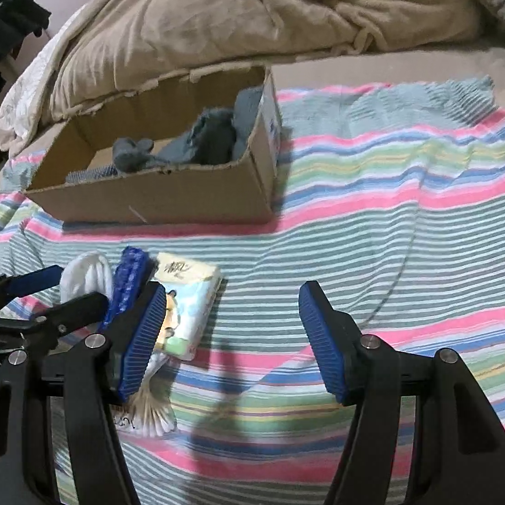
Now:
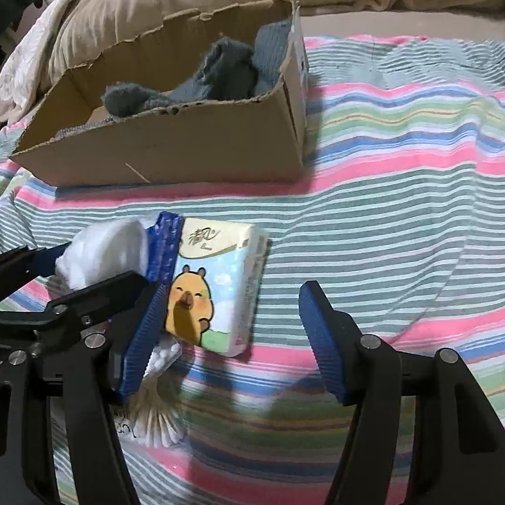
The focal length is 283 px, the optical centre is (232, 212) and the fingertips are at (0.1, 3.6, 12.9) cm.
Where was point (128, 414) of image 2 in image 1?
[128, 409]
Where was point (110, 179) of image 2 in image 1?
[113, 218]
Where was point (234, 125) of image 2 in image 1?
[214, 182]
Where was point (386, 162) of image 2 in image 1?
[337, 206]
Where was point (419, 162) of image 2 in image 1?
[365, 205]
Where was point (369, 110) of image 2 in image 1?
[330, 160]
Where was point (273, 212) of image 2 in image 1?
[246, 248]
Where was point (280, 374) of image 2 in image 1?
[256, 376]
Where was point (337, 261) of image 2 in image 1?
[296, 286]
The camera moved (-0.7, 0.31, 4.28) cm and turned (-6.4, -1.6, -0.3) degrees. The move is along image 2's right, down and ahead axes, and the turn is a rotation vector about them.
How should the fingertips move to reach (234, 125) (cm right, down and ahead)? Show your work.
Same point in image 1: (214, 182)
Lens distortion: too large to triangulate
Estimated depth ≈ 12.9 cm
Right of the camera = (x − centre x) × depth / focal length = (234 − 232) × 12.9 / 283 = 0.1 cm
Down from the camera = (y − centre y) × depth / focal length = (125 − 212) × 12.9 / 283 = -4.0 cm
Offset = (right, down, depth) − fingertips = (0.1, -4.0, 12.9) − (0.1, 3.6, 12.9) = (0.0, -7.6, 0.0) cm
Is that point where the fingertips would close? no
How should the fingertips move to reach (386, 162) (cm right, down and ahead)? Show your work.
Same point in image 1: (337, 206)
Lens distortion: too large to triangulate
Estimated depth ≈ 13.5 cm
Right of the camera ≈ 8.3 cm
Down from the camera ≈ -2.7 cm
Offset = (right, down, depth) − fingertips = (8.3, -2.7, 13.5) − (0.1, 3.6, 12.9) = (8.2, -6.3, 0.6) cm
Is that point where the fingertips would close? no
